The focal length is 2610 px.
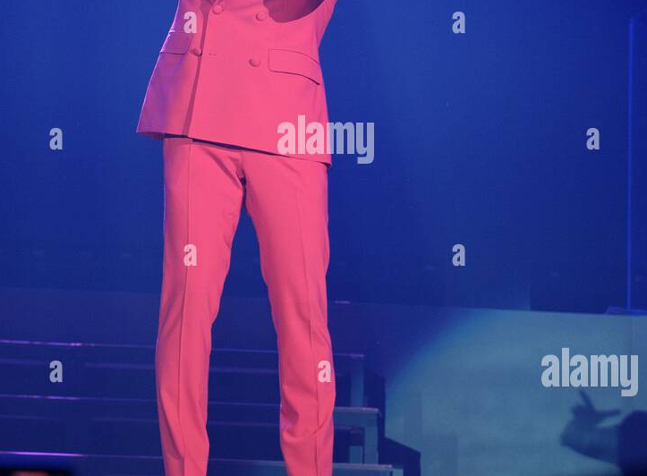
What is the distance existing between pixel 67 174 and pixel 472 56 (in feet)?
6.11

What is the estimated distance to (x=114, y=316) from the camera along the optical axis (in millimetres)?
9204

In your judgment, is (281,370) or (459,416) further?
(459,416)

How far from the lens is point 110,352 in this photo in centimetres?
881

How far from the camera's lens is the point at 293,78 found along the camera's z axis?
22.7 feet

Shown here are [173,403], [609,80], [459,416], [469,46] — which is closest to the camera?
[173,403]

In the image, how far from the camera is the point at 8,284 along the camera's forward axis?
10.8 m

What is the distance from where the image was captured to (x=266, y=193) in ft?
22.4

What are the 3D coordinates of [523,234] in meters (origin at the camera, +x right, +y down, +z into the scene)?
(0.87, -0.01, 11.33)

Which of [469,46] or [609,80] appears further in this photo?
[469,46]

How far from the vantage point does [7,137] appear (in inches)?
440

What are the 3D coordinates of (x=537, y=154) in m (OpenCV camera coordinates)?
(0.89, -0.35, 10.92)

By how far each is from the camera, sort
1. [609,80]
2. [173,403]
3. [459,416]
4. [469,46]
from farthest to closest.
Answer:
[469,46] → [609,80] → [459,416] → [173,403]

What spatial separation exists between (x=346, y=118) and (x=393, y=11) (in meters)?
0.53

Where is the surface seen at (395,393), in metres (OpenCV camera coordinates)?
(0.24, 0.51, 8.59)

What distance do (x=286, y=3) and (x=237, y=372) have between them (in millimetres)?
2207

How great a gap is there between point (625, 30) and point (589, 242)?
1.45m

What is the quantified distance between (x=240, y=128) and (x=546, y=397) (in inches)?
69.8

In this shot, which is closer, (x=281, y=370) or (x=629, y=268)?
(x=281, y=370)

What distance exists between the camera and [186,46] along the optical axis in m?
6.89

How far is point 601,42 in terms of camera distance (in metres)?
9.88

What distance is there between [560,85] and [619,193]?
1.14 m

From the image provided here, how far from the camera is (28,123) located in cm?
1130
